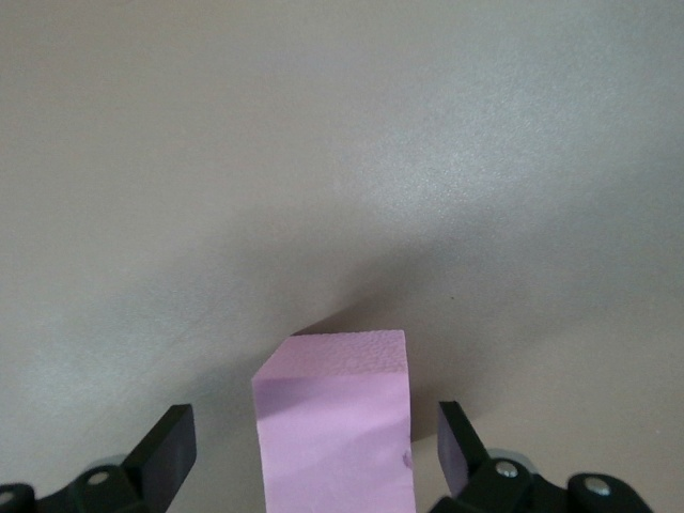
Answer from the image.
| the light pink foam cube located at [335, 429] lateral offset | right by 0.7 cm |
